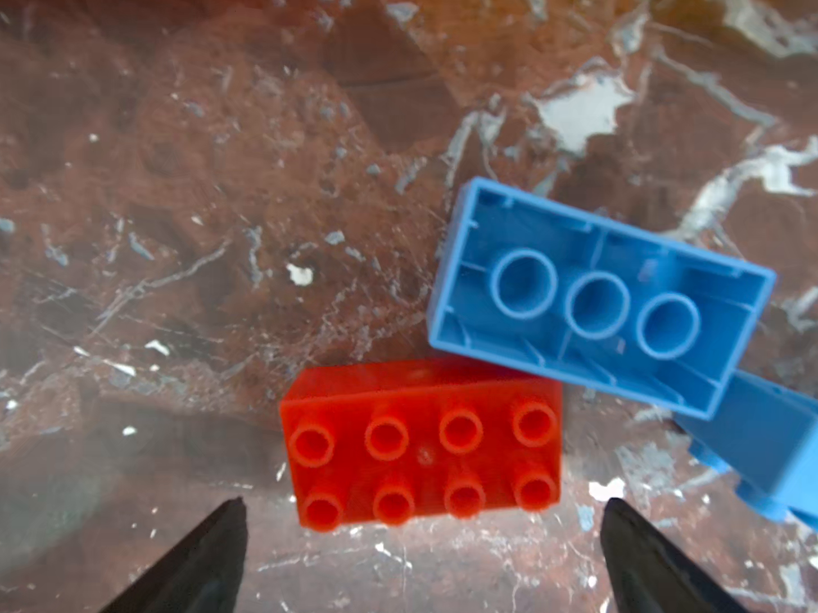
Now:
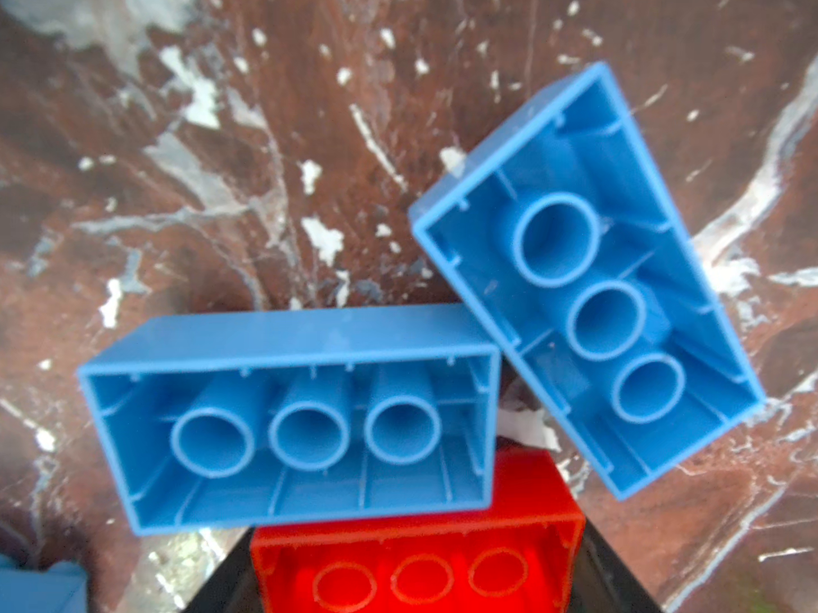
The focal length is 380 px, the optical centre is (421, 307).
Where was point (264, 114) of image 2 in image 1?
out of view
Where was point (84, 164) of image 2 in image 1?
[749, 564]
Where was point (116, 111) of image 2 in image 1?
[782, 549]
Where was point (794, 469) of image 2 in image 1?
out of view
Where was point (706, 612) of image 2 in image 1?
out of view
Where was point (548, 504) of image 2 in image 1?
moved
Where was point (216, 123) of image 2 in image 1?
out of view
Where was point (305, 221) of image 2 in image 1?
out of view
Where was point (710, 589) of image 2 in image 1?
out of view
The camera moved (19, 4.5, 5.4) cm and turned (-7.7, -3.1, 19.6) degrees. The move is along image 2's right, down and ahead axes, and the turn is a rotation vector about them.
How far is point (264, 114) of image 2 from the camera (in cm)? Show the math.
Same point in image 1: out of view, so can't triangulate
Depth ≈ 6.8 cm
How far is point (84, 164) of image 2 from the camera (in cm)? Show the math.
Same point in image 1: (749, 564)
Lens distortion: small, but non-square pixels can throw off triangulation
Depth ≈ 6.8 cm
